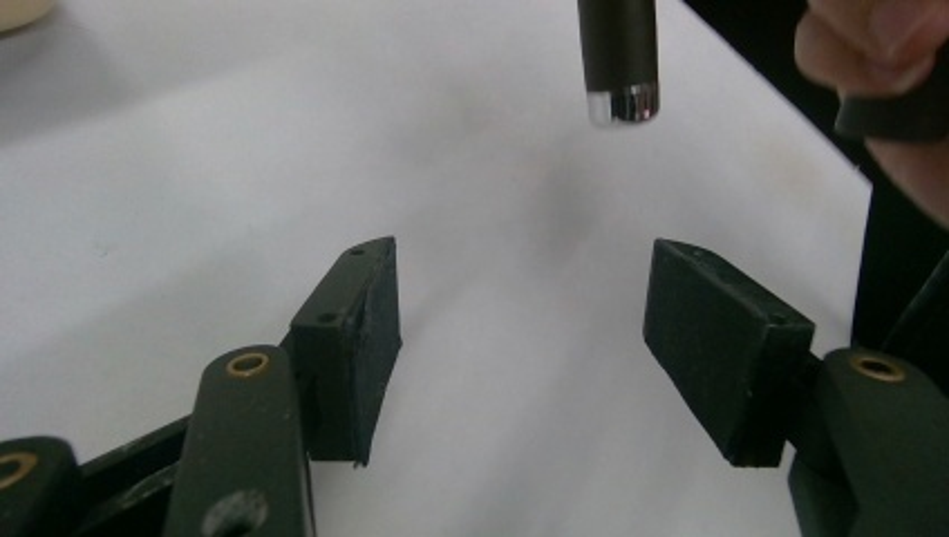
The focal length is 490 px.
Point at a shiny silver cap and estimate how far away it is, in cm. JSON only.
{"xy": [627, 106], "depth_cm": 14.1}
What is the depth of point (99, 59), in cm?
14.3
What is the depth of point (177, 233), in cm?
13.2
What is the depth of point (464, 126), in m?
0.20
